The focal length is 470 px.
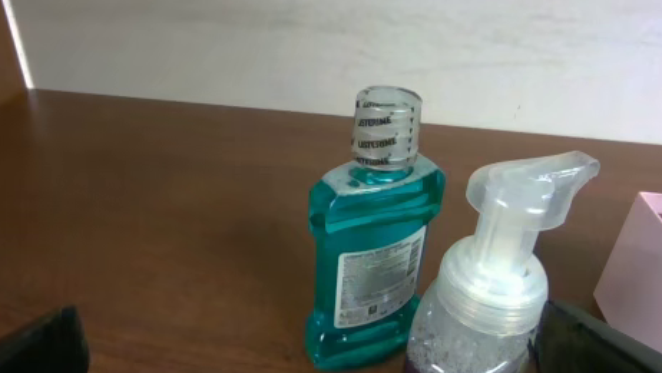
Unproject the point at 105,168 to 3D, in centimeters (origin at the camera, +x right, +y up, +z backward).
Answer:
(-24.4, 1.9, -49.3)

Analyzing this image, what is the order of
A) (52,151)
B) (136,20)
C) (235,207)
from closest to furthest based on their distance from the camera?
(235,207) < (52,151) < (136,20)

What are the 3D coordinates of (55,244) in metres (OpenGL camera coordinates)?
(-0.232, -0.049, -0.384)

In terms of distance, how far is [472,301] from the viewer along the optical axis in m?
0.18

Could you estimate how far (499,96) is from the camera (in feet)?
1.94

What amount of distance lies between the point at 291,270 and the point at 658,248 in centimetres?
24.5

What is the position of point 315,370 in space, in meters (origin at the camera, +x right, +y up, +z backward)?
(-0.010, -0.114, -0.293)

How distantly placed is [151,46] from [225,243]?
36.8 cm

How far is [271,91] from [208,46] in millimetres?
103

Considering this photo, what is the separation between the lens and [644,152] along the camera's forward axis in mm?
572

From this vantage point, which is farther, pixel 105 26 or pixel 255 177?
pixel 105 26

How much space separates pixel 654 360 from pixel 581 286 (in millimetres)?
340

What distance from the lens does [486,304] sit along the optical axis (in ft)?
0.58

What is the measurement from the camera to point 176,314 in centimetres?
32.7

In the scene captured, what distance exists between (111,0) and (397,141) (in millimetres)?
553

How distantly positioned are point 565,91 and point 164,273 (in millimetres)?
507

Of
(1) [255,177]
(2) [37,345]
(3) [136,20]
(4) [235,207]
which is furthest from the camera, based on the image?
(3) [136,20]

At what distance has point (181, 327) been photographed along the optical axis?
1.040 feet

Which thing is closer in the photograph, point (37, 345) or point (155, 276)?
point (37, 345)

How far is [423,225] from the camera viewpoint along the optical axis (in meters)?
0.25

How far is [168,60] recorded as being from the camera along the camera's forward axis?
632 mm

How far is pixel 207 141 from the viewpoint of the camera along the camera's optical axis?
557 mm

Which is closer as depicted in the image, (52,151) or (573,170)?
(573,170)
